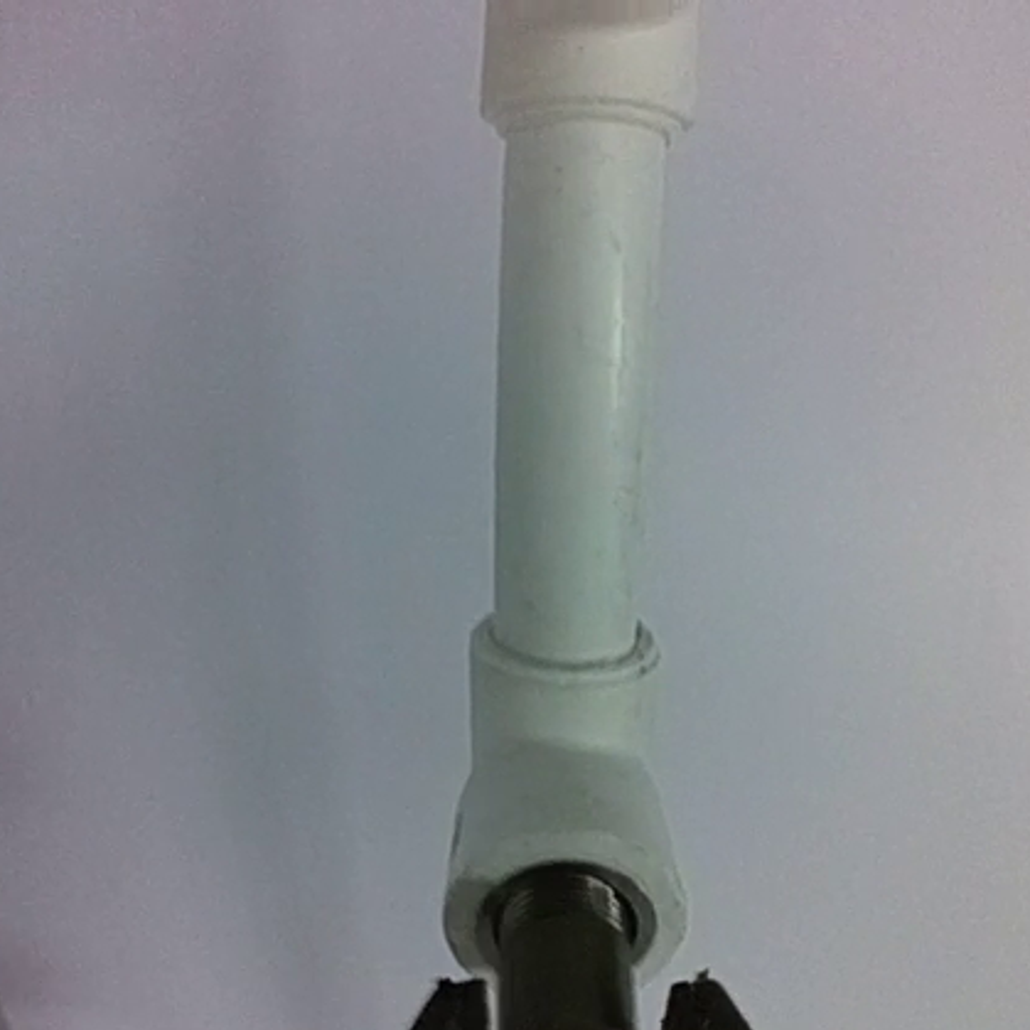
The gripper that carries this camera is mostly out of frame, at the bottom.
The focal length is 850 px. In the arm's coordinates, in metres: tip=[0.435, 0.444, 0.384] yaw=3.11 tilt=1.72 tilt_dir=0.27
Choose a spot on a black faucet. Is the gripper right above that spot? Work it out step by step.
Black faucet: pixel (564, 1021)
Spot straight below the gripper: (593, 1014)
Offset right in the picture ≈ 0.001 m
Offset up in the picture ≈ 0.000 m
Picture right, in the arm's axes = (cos(yaw), sin(yaw)) = (cos(3.11), sin(3.11)) = (-1.000, 0.032)
Picture up, in the arm's axes = (-sin(yaw), cos(yaw)) = (-0.032, -1.000)
Move = offset right × picture right + offset up × picture up = 0.001 × (-1.000, 0.032) + 0.000 × (-0.032, -1.000) = (-0.001, 0.000) m
Target = tip + move = (0.435, 0.444) + (-0.001, 0.000) = (0.434, 0.444) m
Length of the move = √((-0.001)² + 0.000²) = 0.001 m
Lined up (within 0.02 m)? 0.001 < 0.02, so yes
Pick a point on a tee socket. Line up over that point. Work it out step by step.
Tee socket: pixel (556, 824)
Spot straight below the gripper: (593, 1014)
Offset right in the picture ≈ -0.028 m
Offset up in the picture ≈ -0.013 m, ignoring height (the point only appears above the landing spot because of the viewpoint)
Picture right, in the arm's axes = (cos(yaw), sin(yaw)) = (cos(3.11), sin(3.11)) = (-1.000, 0.032)
Picture up, in the arm's axes = (-sin(yaw), cos(yaw)) = (-0.032, -1.000)
Move = offset right × picture right + offset up × picture up = -0.028 × (-1.000, 0.032) + (-0.013) × (-0.032, -1.000) = (0.028, 0.012) m
Target = tip + move = (0.435, 0.444) + (0.028, 0.012) = (0.463, 0.456) m
Length of the move = √(0.028² + 0.012²) = 0.030 m
Lined up before the move (within 0.02 m)? 0.030 ≥ 0.02, so no
